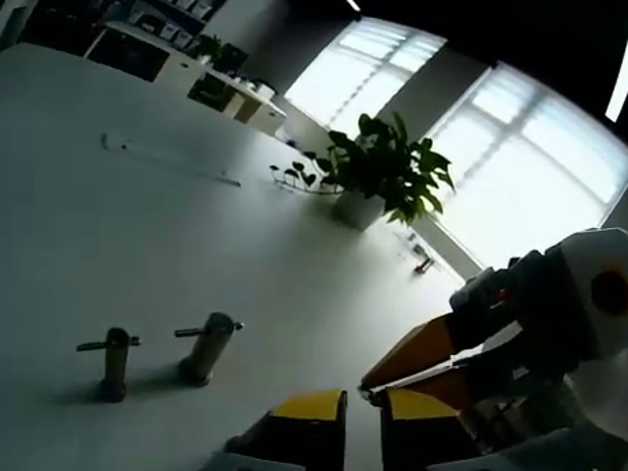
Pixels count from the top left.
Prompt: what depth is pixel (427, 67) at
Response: 2.611 m

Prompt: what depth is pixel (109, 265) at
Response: 0.218 m

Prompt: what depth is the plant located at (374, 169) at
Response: 0.797 m

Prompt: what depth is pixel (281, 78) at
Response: 4.201 m

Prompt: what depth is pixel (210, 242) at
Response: 0.356 m

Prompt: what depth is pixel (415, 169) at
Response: 0.822 m

